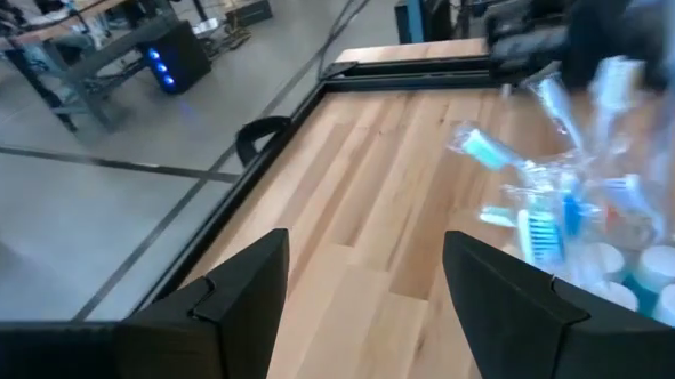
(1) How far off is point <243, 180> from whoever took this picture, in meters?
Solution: 0.52 meters.
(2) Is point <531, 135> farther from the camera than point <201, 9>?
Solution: No.
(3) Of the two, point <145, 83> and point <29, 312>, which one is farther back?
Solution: Point <145, 83>.
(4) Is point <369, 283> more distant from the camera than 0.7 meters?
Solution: No.
